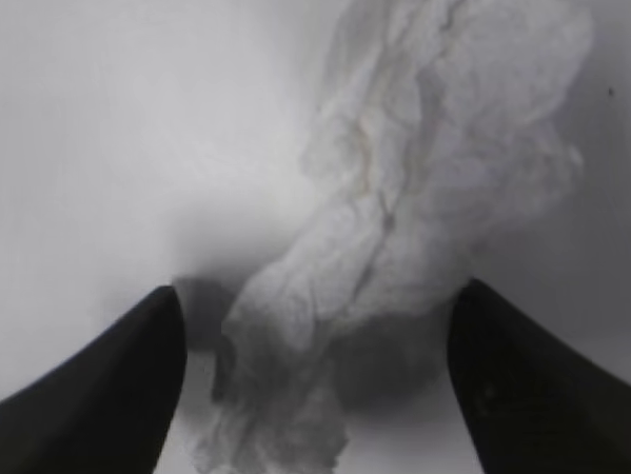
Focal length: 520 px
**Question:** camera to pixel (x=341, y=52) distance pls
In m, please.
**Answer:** Approximately 0.104 meters.

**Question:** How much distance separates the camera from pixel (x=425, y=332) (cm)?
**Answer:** Approximately 11.9 centimeters.

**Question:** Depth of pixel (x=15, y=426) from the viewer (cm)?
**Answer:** Approximately 7.0 centimeters.

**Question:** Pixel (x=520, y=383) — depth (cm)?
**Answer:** Approximately 8.6 centimeters.

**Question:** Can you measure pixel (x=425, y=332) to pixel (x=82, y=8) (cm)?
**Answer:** Approximately 10.0 centimeters.

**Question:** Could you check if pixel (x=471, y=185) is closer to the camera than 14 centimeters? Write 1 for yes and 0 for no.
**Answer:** 1

